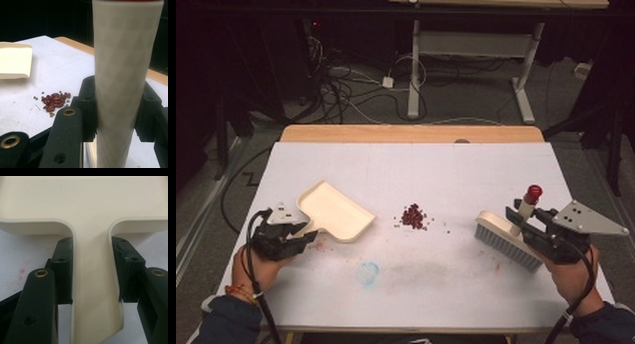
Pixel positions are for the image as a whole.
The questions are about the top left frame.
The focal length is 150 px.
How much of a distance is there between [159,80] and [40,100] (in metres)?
0.357

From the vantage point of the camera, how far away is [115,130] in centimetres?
8.1

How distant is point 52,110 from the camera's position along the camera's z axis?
1.040 ft

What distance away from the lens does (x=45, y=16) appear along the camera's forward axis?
137.0 cm

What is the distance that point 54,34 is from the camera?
1.537 m

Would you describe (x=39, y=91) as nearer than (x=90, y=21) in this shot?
Yes

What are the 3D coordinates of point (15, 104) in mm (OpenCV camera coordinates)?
(-139, 42, 328)

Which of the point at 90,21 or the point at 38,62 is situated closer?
the point at 38,62

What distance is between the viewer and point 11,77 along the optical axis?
0.374 metres

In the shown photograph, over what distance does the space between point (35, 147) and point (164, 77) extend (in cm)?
50.1

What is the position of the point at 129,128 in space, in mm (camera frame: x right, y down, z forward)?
(26, 25, 82)

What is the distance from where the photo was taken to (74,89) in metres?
0.377

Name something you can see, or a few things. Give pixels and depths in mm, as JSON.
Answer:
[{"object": "beans", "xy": [54, 99], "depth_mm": 345}, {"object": "dustpan", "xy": [6, 59], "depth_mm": 451}]

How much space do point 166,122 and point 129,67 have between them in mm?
29

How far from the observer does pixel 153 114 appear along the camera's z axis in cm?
7.4

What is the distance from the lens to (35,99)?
34.5 centimetres

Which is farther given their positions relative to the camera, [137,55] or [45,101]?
[45,101]

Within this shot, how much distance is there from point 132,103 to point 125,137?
0.025 metres
